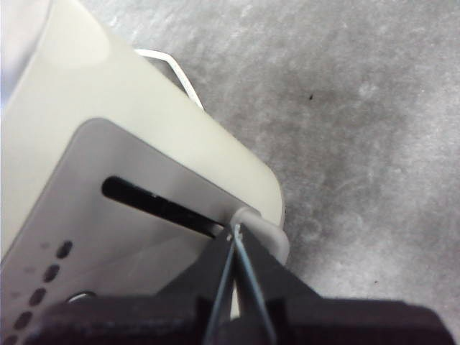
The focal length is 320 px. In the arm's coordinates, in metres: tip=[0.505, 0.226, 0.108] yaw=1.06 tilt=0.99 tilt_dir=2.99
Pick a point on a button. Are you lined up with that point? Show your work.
Button: pixel (267, 233)
Where the gripper would land, going straight down: (307, 289)
Error right in the picture ≈ 0.003 m
Error up in the picture ≈ 0.013 m
Picture right, in the arm's axes = (cos(yaw), sin(yaw)) = (cos(1.06), sin(1.06)) = (0.489, 0.872)
Picture up, in the arm's axes = (-sin(yaw), cos(yaw)) = (-0.872, 0.489)
Move = error right * picture right + error up * picture up = 0.003 * (0.489, 0.872) + 0.013 * (-0.872, 0.489) = (-0.010, 0.009) m
Target = tip + move = (0.505, 0.226) + (-0.010, 0.009) = (0.495, 0.235) m
Distance to move = sqrt((-0.010)^2 + 0.009^2) = 0.013 m
Lined up (within 0.02 m)? 0.013 < 0.02, so yes
